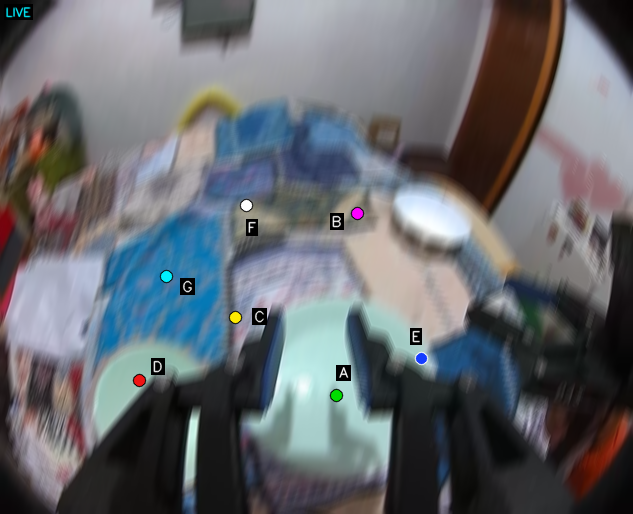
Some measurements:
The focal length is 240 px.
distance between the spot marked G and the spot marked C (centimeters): 12.9
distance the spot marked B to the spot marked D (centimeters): 39.6
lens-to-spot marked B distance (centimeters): 40.8
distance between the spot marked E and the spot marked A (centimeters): 9.7
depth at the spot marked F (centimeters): 38.7
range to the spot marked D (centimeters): 17.2
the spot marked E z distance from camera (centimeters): 22.7
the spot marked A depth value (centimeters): 21.2
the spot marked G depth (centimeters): 29.9
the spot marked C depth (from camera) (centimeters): 27.1
